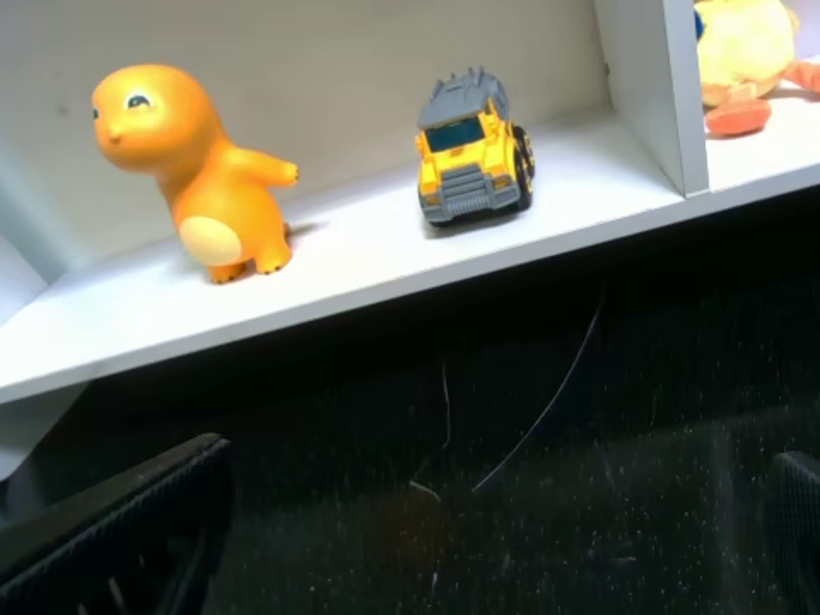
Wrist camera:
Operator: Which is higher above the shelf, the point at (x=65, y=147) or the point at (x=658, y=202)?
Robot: the point at (x=65, y=147)
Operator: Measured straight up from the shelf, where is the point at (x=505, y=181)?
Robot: 2.7 centimetres
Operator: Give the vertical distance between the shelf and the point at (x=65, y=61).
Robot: 15.6 centimetres
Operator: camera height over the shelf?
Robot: 14.1 centimetres
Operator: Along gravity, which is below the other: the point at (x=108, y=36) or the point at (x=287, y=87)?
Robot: the point at (x=287, y=87)
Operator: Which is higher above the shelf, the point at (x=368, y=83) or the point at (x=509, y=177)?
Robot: the point at (x=368, y=83)
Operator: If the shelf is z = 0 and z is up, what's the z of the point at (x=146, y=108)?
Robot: 11.8 centimetres
